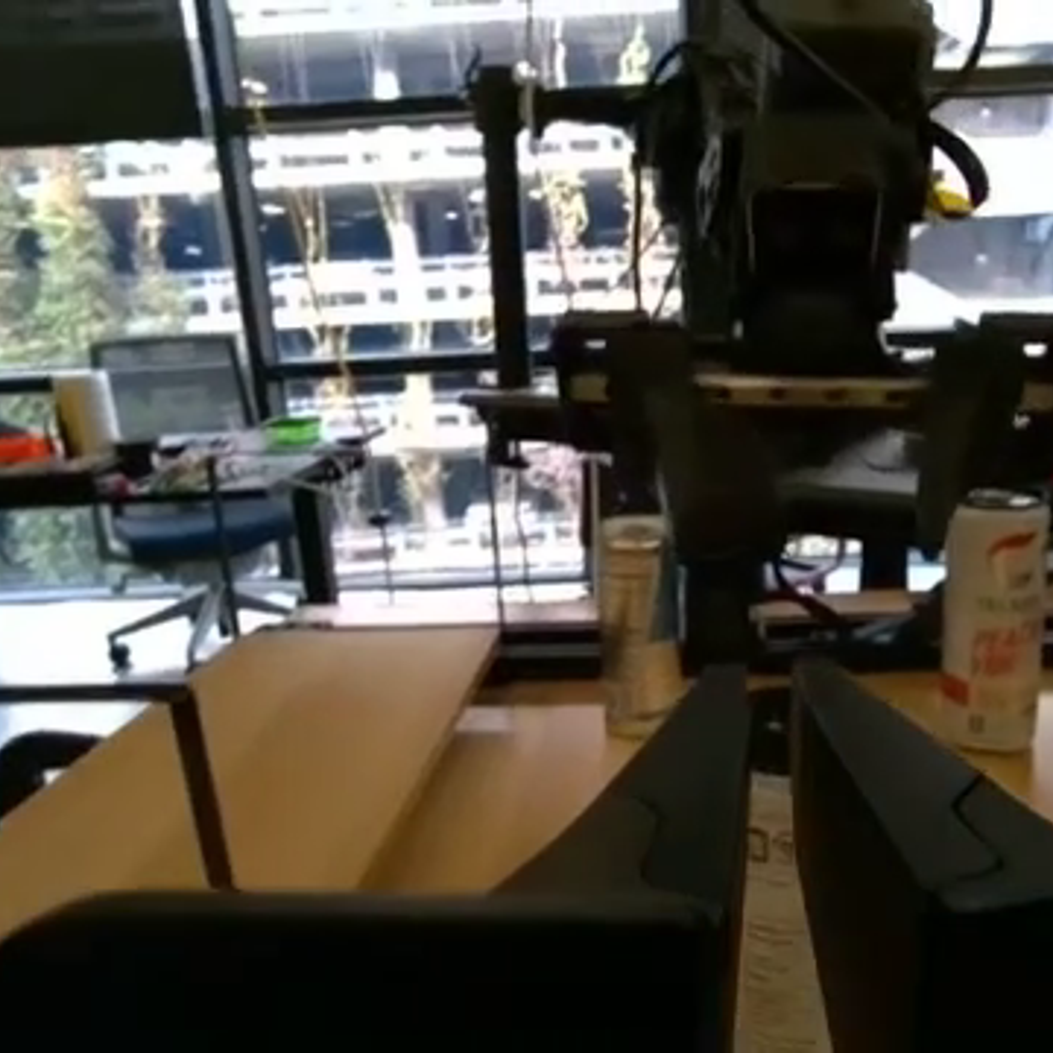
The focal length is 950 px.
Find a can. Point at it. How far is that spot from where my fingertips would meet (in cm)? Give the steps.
Where the fingertips would meet: at (748, 702), depth ≈ 11.0 cm
Can: at (998, 522), depth ≈ 52.9 cm
Forward = object depth - fingertip depth = 52.9 - 11.0 = 41.9 cm
Right of the fingertips ≈ 17.9 cm
Down from the fingertips ≈ -2.7 cm
Distance = √(forward² + right² + down²) = √(41.9² + 17.9² + (-2.7)²) = 45.6 cm
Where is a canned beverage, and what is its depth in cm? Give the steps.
Location: (642, 674)
Edges: (602, 627), (678, 623)
Size in pixels = √((678 - 602)² + (627 - 623)²) = 76 px
Physical size ≈ 4.7 cm
Depth = focal length × physical size / size in pixels = 950 × 4.7 / 76 = 58.8 cm
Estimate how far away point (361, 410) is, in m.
3.216
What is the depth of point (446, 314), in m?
3.138
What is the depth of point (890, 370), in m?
0.332
